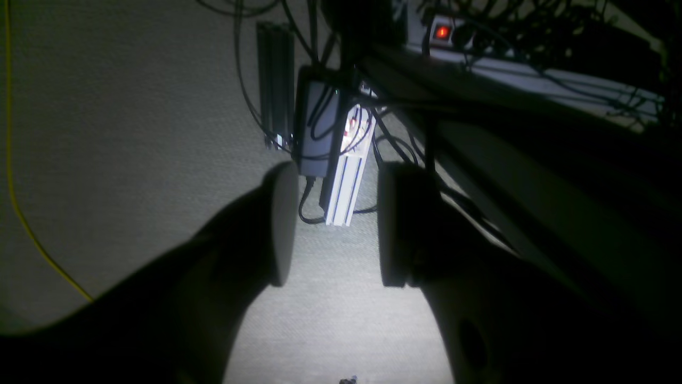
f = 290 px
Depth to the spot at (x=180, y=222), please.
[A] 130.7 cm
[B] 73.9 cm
[B] 73.9 cm
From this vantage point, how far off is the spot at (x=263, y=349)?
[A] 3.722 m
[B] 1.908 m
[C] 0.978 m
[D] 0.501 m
[C] 0.978 m
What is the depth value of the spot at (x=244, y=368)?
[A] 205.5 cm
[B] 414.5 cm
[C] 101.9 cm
[C] 101.9 cm
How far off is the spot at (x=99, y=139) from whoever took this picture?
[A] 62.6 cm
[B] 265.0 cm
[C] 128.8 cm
[A] 62.6 cm
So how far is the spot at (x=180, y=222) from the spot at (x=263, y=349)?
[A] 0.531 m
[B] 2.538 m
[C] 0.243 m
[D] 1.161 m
[A] 0.531 m
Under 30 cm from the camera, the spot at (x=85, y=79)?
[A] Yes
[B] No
[B] No
